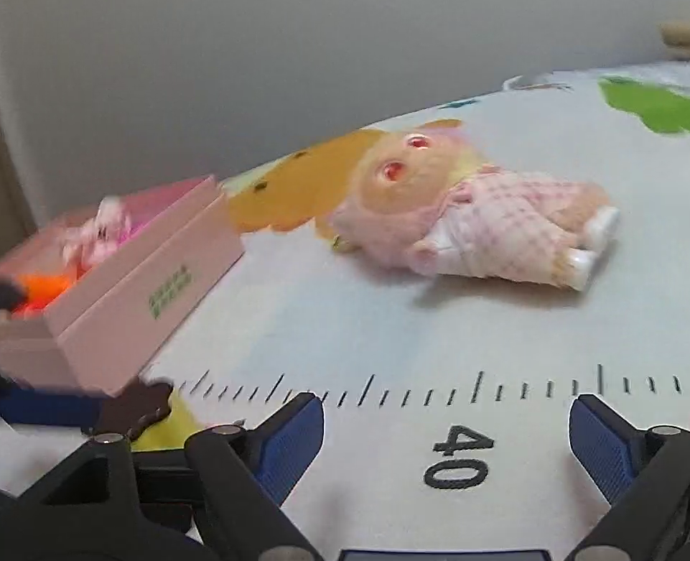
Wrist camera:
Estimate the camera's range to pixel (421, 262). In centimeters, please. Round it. 27 cm
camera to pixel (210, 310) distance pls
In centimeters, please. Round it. 36 cm
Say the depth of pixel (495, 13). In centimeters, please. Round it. 102 cm
